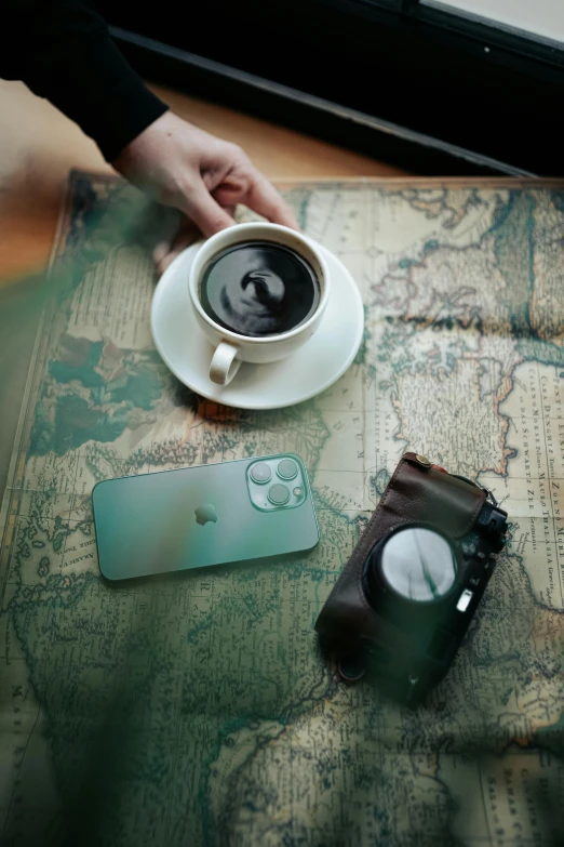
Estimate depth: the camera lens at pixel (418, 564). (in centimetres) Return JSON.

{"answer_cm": 57.6}

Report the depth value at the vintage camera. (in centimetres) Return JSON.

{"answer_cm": 57.3}

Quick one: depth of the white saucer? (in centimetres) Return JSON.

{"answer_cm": 65.8}

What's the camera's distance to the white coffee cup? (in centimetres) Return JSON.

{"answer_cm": 62.0}

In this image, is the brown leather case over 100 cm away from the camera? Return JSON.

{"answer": false}

